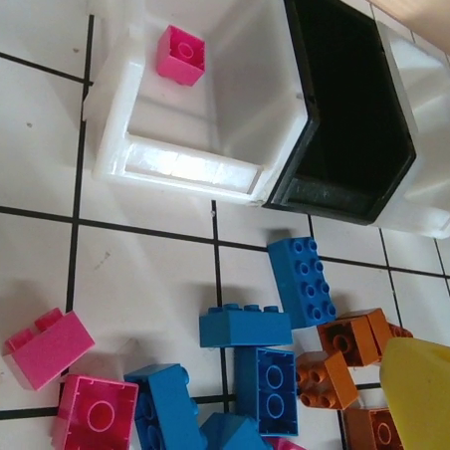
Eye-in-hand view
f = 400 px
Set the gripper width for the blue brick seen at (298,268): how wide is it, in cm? roughly 3.6 cm
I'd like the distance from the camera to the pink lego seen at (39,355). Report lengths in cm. roughly 16.8 cm
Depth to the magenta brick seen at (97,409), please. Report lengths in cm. roughly 18.3 cm
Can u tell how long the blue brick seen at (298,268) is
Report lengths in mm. roughly 62 mm
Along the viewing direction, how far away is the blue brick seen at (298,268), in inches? roughly 11.0 in
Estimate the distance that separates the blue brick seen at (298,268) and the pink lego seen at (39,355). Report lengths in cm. roughly 18.3 cm
